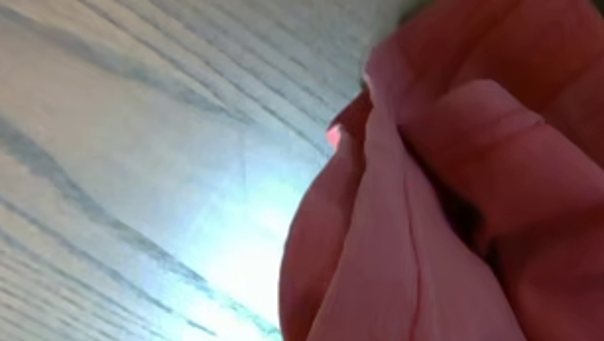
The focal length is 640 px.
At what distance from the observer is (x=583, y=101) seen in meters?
0.202

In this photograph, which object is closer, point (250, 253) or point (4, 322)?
point (250, 253)

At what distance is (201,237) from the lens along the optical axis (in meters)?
0.261

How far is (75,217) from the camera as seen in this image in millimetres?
268

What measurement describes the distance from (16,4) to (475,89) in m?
0.172

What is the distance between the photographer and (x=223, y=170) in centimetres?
25.4

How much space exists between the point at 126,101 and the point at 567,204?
166mm

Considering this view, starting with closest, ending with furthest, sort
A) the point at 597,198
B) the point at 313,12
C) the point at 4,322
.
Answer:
1. the point at 597,198
2. the point at 313,12
3. the point at 4,322

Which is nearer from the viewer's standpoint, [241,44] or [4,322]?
[241,44]

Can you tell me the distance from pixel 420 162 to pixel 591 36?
6.8 cm

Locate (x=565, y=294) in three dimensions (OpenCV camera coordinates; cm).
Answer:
(9.0, 4.2, 20.6)

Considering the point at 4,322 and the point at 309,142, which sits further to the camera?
the point at 4,322

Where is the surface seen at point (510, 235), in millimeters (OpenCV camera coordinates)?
(69, 21, 205)

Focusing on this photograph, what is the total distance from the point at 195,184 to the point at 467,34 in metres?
0.118

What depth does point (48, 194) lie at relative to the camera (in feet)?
0.881

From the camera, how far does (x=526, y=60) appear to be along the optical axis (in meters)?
0.206

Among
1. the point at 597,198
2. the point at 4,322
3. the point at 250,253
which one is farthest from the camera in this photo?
the point at 4,322

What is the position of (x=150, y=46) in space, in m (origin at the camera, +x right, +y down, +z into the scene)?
(-0.055, -0.045, 0.250)

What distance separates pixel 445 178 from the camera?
20.5 centimetres

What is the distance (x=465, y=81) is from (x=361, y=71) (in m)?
0.043

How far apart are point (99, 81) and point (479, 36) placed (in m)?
0.142

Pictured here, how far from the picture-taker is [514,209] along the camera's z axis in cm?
20.0

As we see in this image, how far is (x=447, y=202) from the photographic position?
0.683ft
